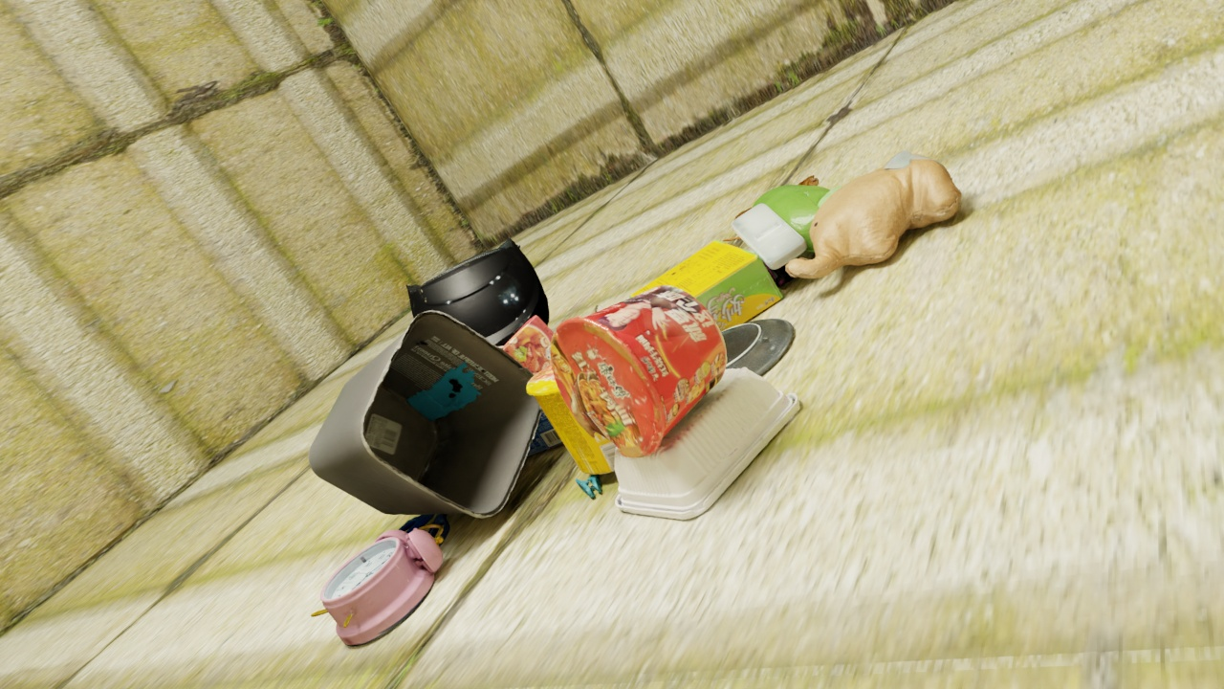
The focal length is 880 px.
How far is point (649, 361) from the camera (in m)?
0.734
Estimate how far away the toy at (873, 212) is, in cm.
105.6
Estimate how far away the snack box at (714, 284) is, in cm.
119.9
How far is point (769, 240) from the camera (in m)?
1.128
